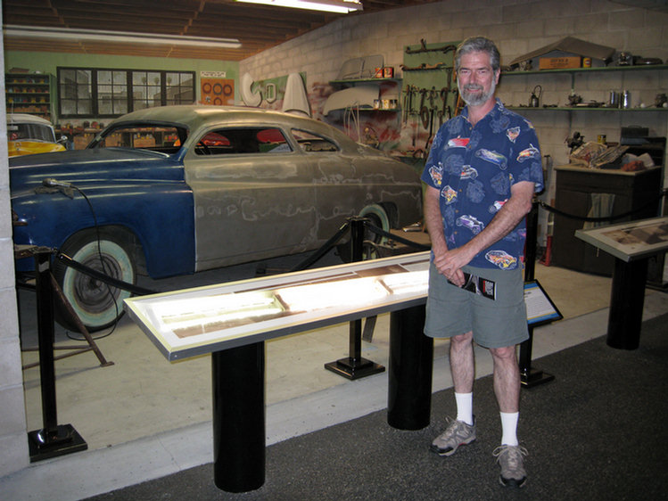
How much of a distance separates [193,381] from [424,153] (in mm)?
6957

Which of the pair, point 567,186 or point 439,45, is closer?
point 567,186

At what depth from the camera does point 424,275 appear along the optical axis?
3627 mm

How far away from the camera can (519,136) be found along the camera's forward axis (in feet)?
9.19

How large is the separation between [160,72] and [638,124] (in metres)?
14.8

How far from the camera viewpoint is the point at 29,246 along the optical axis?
10.5ft

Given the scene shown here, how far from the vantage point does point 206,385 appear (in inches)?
161

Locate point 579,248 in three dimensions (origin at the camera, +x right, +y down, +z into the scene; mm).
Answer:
(2795, -25, 7285)

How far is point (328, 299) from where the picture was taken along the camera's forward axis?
305 cm

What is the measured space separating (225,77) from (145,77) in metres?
2.35

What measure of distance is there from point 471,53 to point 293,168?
3.62 m

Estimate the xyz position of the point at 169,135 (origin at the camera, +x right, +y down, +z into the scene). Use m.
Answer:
(-4.03, -2.80, 15.62)

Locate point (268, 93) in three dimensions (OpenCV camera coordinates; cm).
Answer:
(-166, -402, 1633)

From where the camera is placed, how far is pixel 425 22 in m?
10.1

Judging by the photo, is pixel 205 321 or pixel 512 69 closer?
pixel 205 321

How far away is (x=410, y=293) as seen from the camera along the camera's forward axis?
10.7ft

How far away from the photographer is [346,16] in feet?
39.9

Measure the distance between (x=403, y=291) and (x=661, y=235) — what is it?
2.75 metres

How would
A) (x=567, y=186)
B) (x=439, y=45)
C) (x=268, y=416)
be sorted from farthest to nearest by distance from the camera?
(x=439, y=45) → (x=567, y=186) → (x=268, y=416)

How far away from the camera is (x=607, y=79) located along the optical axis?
755 cm

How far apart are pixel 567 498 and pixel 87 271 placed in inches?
104

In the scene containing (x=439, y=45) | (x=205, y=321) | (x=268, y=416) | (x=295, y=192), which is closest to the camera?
(x=205, y=321)

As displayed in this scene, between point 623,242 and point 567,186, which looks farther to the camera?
point 567,186
